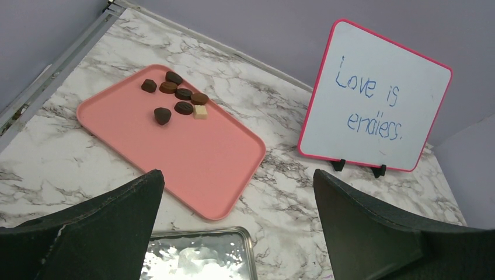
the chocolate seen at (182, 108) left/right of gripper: Left.
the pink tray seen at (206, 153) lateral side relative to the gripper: Left.
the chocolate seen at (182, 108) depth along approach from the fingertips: 29.2 cm.
